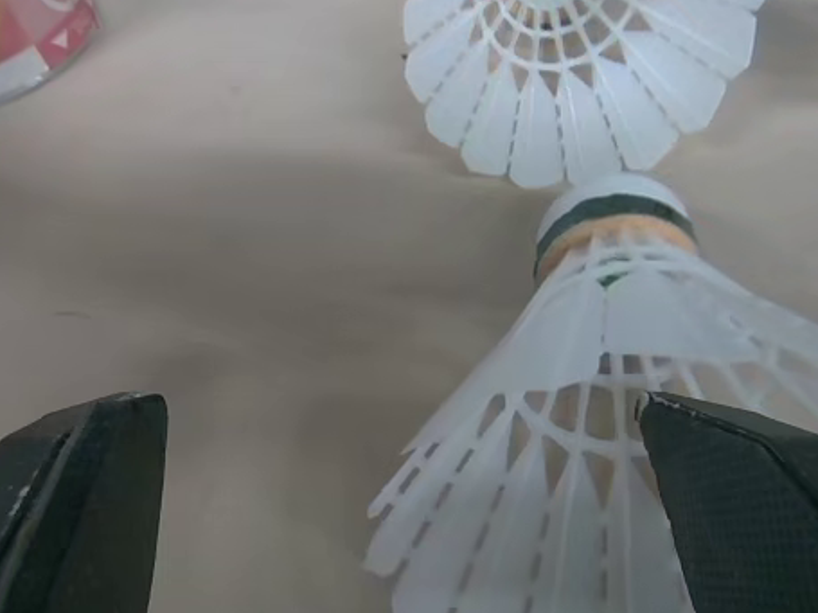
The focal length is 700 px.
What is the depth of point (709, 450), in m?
0.082
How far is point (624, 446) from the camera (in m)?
0.104
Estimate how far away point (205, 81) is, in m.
0.210
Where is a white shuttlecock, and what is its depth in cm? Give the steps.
Position in the image: (574, 40)
Endpoints: (410, 51), (752, 51)
Span in the image = 752 - 410 = 342 px
Actual span: about 7.0 cm
Distance = focal length * actual span / span in the image = 700 * 7.0 / 342 = 14.3 cm
